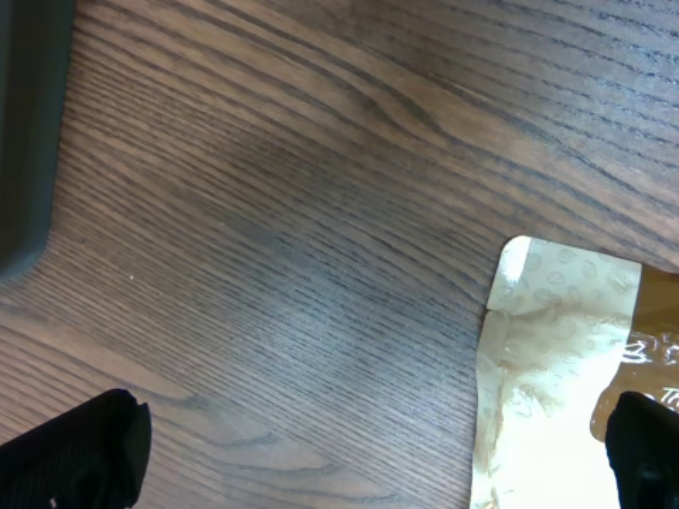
How far sideways must you move the gripper to be aligned with the beige snack pouch located at (604, 327)?
Answer: Something like 8.4 cm to the right.
What is the depth value of the beige snack pouch located at (604, 327)?
Answer: 15.8 cm.
